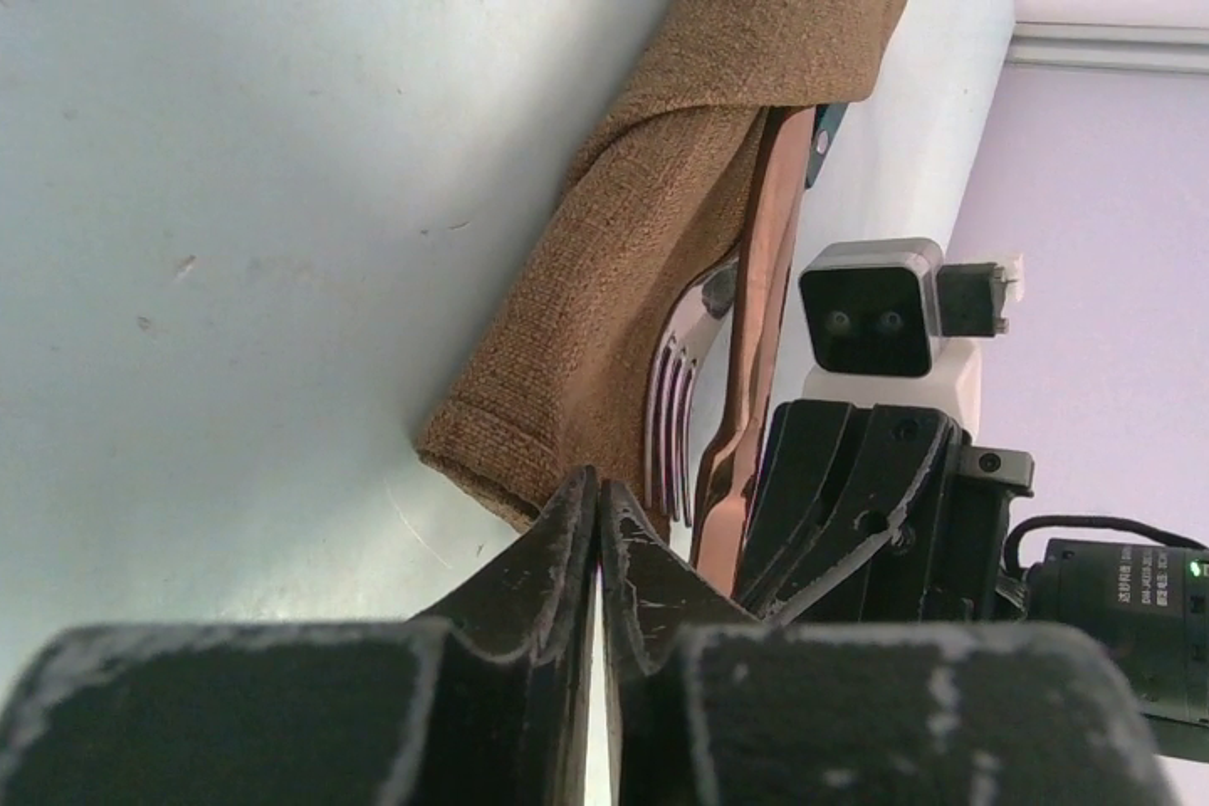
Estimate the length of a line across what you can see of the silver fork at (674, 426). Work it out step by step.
True size ≈ 6.2 cm
Edges: (658, 512), (704, 273)
Size in pixels = √((704 − 658)² + (512 − 273)²) = 243 px
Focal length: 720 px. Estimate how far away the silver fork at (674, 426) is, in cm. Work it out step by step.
Depth = focal length × true size ÷ size in pixels = 720 × 6.2 ÷ 243 = 18.4 cm
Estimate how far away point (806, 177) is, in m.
0.20
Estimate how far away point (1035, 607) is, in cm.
25.1
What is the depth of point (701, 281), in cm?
18.5
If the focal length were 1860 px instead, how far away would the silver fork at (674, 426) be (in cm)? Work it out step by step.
Depth = focal length × true size ÷ size in pixels = 1860 × 6.2 ÷ 243 = 47.5 cm
